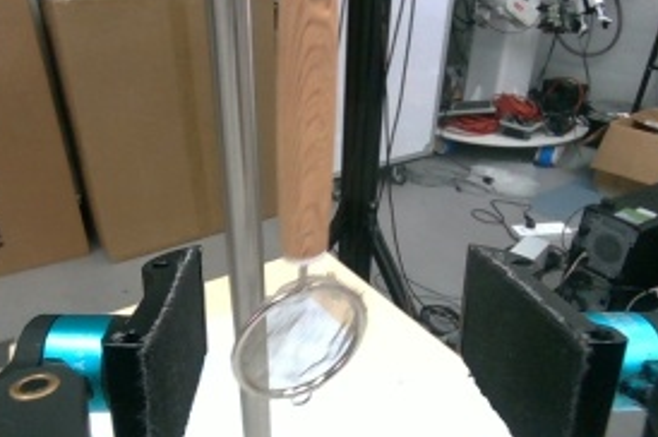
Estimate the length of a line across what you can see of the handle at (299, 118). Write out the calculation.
True span ≈ 1.9 cm
Edges: (280, 118), (335, 119)
Apparent span = √((335 - 280)² + (119 - 118)²) = 55 px
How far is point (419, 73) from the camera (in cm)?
244.3
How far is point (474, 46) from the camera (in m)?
3.000
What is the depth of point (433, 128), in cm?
268.7
